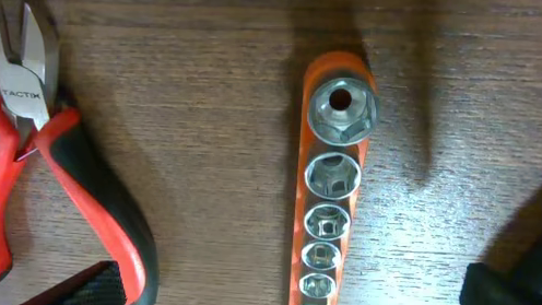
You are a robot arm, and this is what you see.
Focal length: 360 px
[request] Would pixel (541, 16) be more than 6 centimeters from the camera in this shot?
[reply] Yes
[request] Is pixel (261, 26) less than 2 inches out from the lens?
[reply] No
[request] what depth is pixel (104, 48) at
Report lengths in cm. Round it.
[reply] Approx. 10 centimeters
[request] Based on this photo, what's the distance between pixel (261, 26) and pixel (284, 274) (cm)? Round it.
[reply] Approx. 9 centimeters
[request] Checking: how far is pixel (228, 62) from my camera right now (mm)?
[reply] Approx. 97 millimeters
